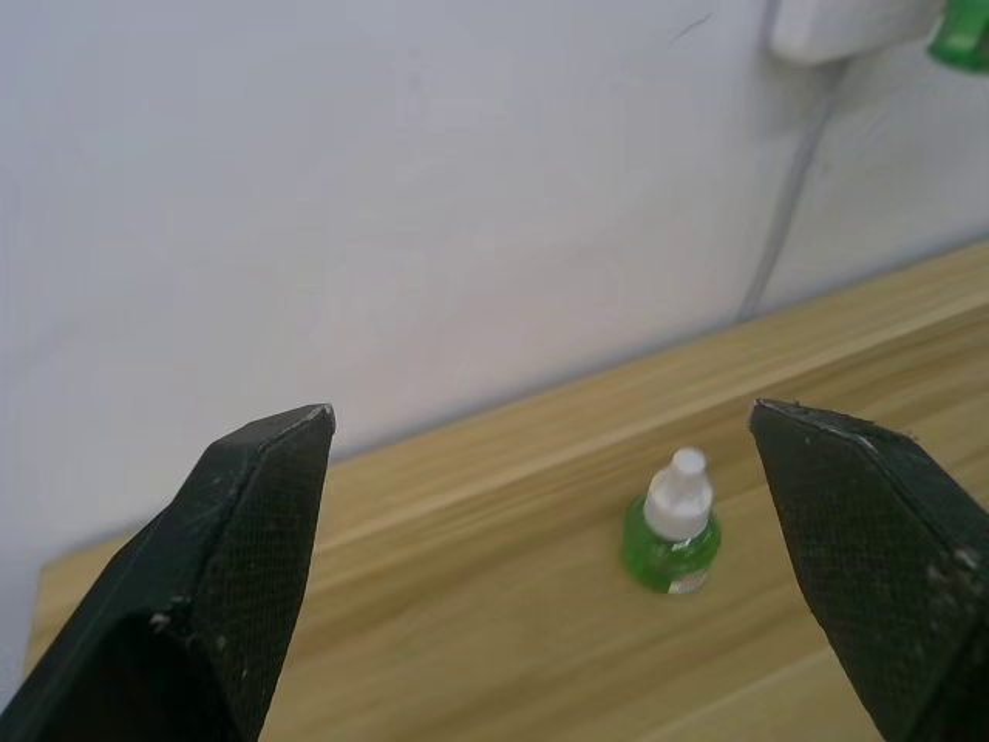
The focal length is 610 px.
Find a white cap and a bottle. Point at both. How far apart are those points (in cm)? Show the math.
White cap: pixel (677, 503), depth ≈ 27.0 cm
Bottle: pixel (671, 541), depth ≈ 28.2 cm
Difference across the image ≈ 2.1 cm
Depth difference = 28.2 - 27.0 = 1.2 cm
Distance = √(difference across the image² + depth difference²) = √(2.1² + 1.2²) = 2.4 cm
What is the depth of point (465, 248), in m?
0.302
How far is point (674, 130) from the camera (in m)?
0.303
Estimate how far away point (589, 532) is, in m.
0.313
